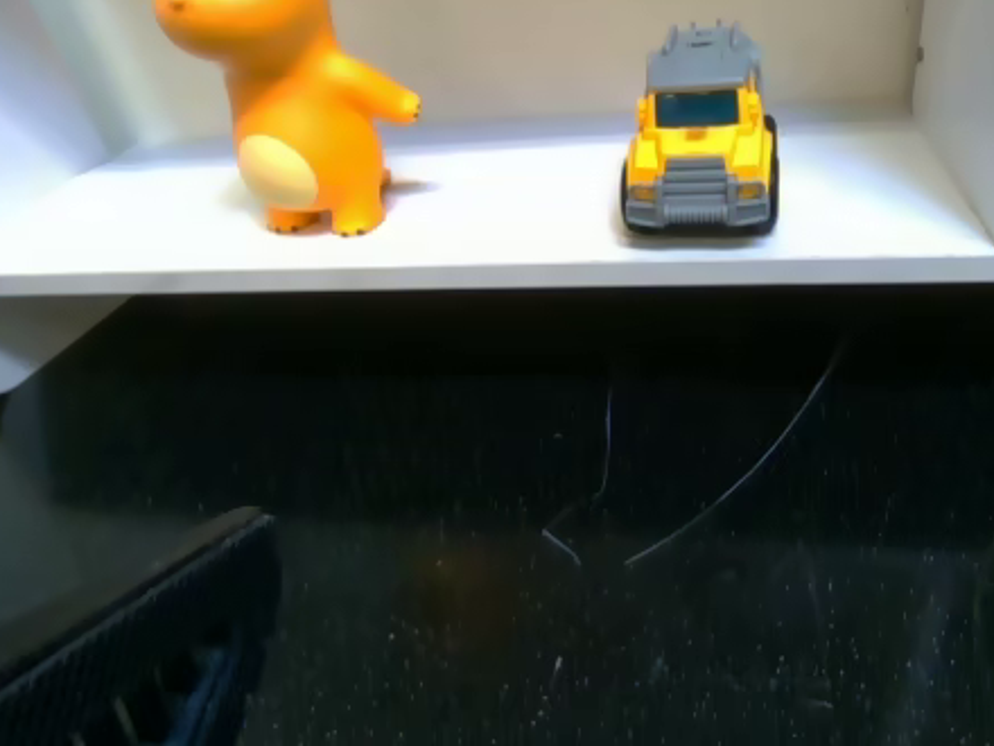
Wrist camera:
Prompt: Which half of the picture (left or right) would you mask so that the yellow toy truck disappears?
Response: right

Prompt: Which half of a mirrored copy of this photo contains the yellow toy truck, left or right?
Response: left

